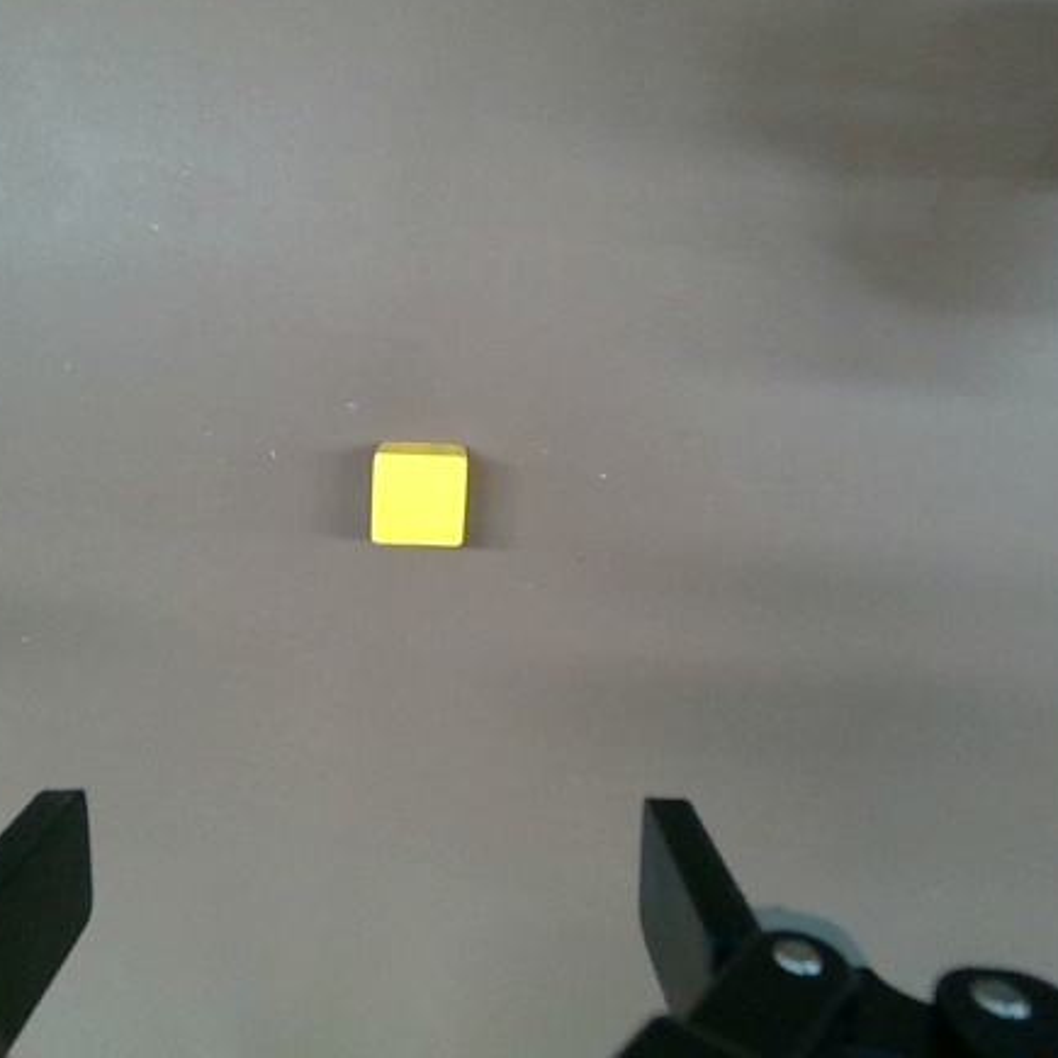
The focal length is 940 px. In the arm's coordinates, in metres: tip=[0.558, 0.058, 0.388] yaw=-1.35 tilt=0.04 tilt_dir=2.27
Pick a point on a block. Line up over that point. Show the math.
Block: at (419, 497)
Where the gripper would land: (434, 504)
Error right in the picture ≈ -0.007 m
Error up in the picture ≈ 0.004 m
Picture right, in the arm's axes = (cos(yaw), sin(yaw)) = (cos(-1.35), sin(-1.35)) = (0.219, -0.976)
Picture up, in the arm's axes = (-sin(yaw), cos(yaw)) = (0.976, 0.219)
Move = error right × picture right + error up × picture up = -0.007 × (0.219, -0.976) + 0.004 × (0.976, 0.219) = (0.002, 0.008) m
Target = tip + move = (0.558, 0.058) + (0.002, 0.008) = (0.560, 0.066) m
Distance to move = √(0.002² + 0.008²) = 0.008 m
Lined up to begin with (within 0.02 m)? 0.008 < 0.02, so yes
